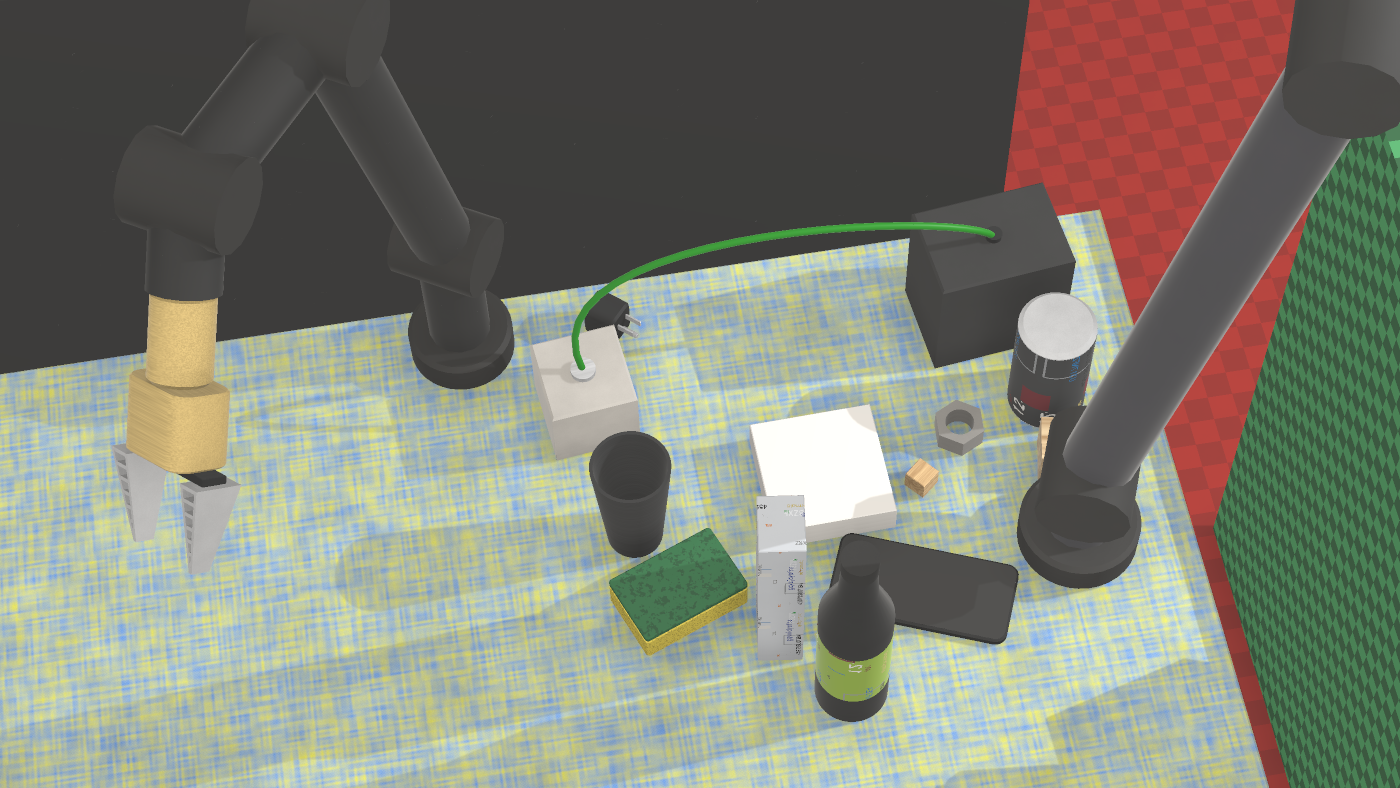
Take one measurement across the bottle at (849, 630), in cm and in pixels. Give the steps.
True size ≈ 5.9 cm
Edge pixels: (817, 629), (893, 633)
Size in the image = √((893 − 817)² + (633 − 629)²) = 76 px
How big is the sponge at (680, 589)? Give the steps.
True size ≈ 10.2 cm
Edge pixels: (624, 620), (732, 561)
Size in the image = √((732 − 624)² + (620 − 561)²) = 123 px
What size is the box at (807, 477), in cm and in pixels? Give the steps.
True size ≈ 10.6 cm
Edge pixels: (760, 486), (884, 465)
Size in the image = √((884 − 760)² + (486 − 465)²) = 126 px
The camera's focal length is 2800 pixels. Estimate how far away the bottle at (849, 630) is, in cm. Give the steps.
Distance from the camera = focal length × true size ÷ size in the image = 2800 × 5.9 ÷ 76 = 217.4 cm
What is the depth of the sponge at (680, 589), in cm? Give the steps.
Distance from the camera = focal length × true size ÷ size in the image = 2800 × 10.2 ÷ 123 = 232.2 cm
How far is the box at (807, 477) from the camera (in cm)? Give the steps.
Distance from the camera = focal length × true size ÷ size in the image = 2800 × 10.6 ÷ 126 = 235.6 cm
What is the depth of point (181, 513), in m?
2.383
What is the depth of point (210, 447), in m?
1.907
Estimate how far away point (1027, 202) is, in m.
2.383
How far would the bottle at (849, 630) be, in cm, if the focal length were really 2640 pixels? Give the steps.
Distance from the camera = focal length × true size ÷ size in the image = 2640 × 5.9 ÷ 76 = 204.9 cm
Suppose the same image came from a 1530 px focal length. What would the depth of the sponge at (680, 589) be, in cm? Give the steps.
Distance from the camera = focal length × true size ÷ size in the image = 1530 × 10.2 ÷ 123 = 126.9 cm
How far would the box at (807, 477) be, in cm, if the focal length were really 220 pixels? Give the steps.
Distance from the camera = focal length × true size ÷ size in the image = 220 × 10.6 ÷ 126 = 18.5 cm
